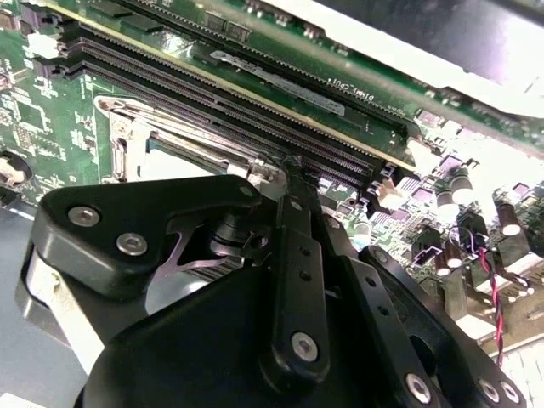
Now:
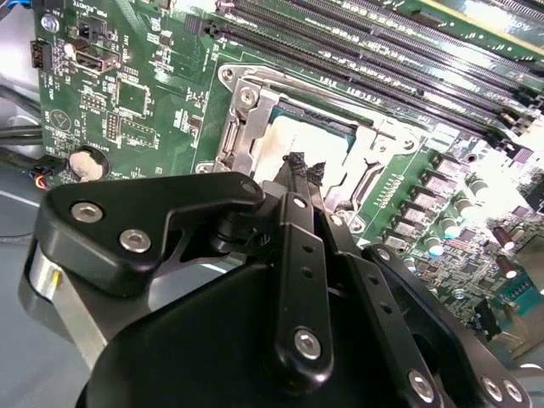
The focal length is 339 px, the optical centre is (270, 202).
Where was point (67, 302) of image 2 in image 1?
on the gripper
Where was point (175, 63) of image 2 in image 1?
[57, 89]
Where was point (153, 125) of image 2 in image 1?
[56, 140]
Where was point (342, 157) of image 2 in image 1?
hidden
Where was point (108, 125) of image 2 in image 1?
[19, 136]
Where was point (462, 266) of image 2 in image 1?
hidden
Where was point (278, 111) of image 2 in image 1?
[152, 144]
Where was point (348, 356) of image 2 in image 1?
on the gripper
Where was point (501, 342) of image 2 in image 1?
hidden
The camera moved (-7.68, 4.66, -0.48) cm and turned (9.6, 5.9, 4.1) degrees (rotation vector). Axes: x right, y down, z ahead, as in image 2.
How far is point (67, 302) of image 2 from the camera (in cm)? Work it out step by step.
Same point in image 1: it moves with the camera, so can't triangulate
Estimated depth ≈ 7.0 cm
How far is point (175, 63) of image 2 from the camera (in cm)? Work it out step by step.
Same point in image 1: (57, 89)
Lens distortion: small
Corrected for the turn = (57, 89) rotated by (-9.6, -5.9, -4.1) degrees = (8, 160)
Parallax in x = 8 − 175 = -167 px
Pixels from centre = 8 − 270 = -262 px
Depth = (focal length × move right − pixels from centre × move ahead) ÷ parallax = (339 × (-7.68) − (-262) × (-0.48)) ÷ (-167) = (-2603.52 − 125.76) ÷ (-167) = -2729.28 ÷ (-167) = 16.3 cm
